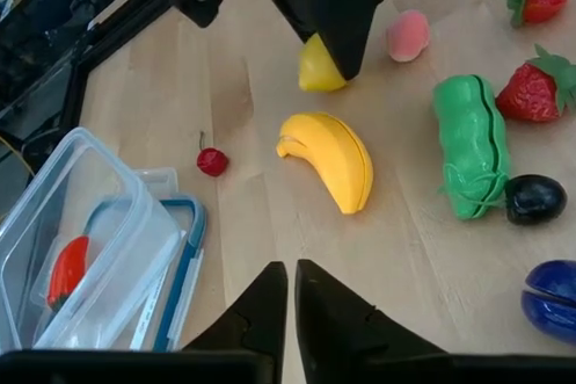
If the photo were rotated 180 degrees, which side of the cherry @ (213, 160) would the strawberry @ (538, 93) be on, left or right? left
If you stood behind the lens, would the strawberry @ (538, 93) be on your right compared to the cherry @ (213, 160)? yes
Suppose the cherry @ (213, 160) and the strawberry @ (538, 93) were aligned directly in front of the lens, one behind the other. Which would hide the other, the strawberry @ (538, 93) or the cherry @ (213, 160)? the strawberry
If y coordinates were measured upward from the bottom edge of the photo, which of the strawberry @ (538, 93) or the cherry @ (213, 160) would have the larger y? the strawberry
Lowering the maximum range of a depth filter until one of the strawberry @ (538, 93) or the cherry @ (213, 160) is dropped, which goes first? the cherry
